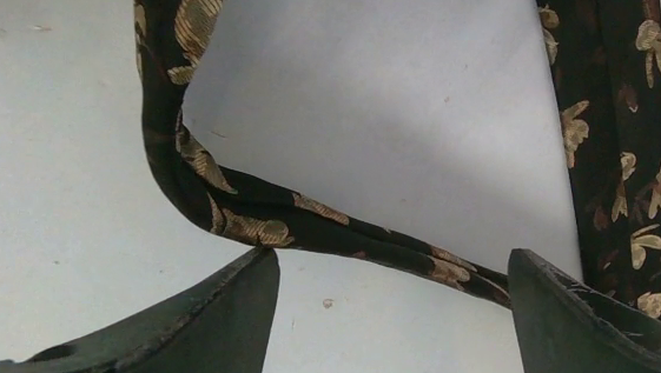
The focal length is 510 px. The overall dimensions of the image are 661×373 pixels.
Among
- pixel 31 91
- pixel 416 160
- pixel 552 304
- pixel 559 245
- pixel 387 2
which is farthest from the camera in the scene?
pixel 559 245

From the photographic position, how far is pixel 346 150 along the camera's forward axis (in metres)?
0.173

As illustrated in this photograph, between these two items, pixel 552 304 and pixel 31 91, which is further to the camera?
pixel 31 91

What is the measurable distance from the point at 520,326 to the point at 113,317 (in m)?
0.120

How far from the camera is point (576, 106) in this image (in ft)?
0.653

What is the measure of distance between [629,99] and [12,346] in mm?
232

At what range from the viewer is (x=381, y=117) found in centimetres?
17.4

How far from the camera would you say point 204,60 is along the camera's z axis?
0.149m

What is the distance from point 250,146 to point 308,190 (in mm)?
24

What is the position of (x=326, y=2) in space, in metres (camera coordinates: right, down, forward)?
(-0.001, -0.056, 0.157)

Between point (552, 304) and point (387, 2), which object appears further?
point (387, 2)

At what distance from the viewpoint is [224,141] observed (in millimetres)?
158

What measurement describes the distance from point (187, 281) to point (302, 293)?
39mm

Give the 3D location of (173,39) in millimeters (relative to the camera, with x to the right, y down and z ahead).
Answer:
(-30, -28, 102)

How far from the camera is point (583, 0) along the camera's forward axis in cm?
18.1

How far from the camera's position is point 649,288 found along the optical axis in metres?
0.247

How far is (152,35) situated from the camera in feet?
0.343

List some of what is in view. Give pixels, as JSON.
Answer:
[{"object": "folded strand", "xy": [248, 218]}]
